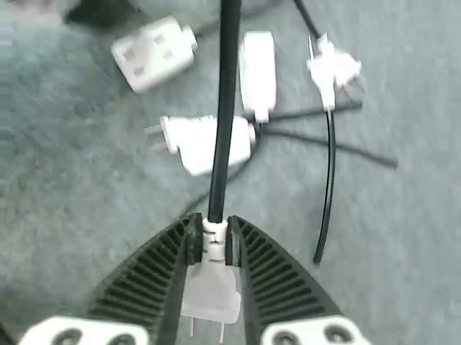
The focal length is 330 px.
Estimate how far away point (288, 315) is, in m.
0.08
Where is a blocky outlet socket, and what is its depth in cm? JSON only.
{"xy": [155, 54], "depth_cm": 24.2}
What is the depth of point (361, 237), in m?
0.29
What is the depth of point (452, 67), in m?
0.31
